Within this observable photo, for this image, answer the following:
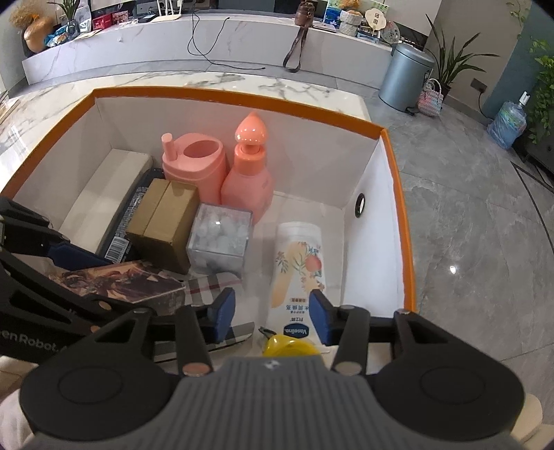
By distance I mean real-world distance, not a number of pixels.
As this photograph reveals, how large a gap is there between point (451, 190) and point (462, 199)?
2.70 inches

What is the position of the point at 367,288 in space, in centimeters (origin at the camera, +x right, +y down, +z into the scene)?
(6.9, 4.0, 17.8)

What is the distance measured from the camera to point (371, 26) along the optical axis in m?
1.17

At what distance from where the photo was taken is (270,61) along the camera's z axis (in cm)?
138.0

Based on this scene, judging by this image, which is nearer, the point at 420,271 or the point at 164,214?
the point at 164,214

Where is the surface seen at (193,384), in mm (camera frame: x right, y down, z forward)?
(-17, 32, 47)

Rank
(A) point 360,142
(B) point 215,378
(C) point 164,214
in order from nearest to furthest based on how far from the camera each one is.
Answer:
(B) point 215,378
(C) point 164,214
(A) point 360,142

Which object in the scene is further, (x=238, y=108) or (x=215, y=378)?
(x=238, y=108)

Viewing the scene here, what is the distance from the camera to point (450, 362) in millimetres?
51

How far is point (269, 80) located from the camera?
1.490 feet

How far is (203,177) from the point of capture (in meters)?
0.21

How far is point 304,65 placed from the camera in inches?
54.44

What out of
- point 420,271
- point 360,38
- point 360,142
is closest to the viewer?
point 360,142

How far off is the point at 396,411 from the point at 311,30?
5.550 feet

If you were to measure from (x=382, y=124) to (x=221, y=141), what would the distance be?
1226mm

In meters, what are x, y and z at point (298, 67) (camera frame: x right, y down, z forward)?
(0.165, -1.037, 1.387)

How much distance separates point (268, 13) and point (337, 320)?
74.98 inches

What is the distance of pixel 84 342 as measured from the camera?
0.186 ft

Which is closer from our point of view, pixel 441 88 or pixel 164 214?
pixel 164 214

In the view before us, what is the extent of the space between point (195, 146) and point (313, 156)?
0.11m

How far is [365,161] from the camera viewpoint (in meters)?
0.23

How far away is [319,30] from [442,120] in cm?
101.3

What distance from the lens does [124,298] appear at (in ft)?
0.45
